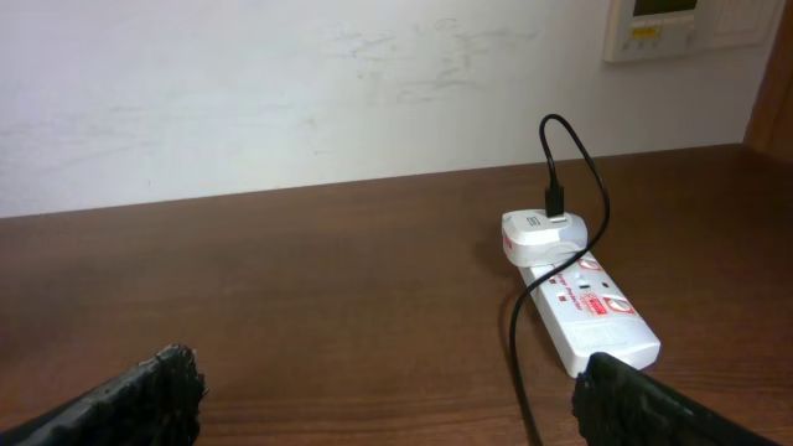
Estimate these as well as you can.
Prompt: Find the distance between the power strip located at [592, 321] and the camera.
(A) 0.513 m
(B) 0.292 m
Response: B

Prompt: do i go right to grab the power strip located at [592, 321]?
(A) Yes
(B) No
Response: A

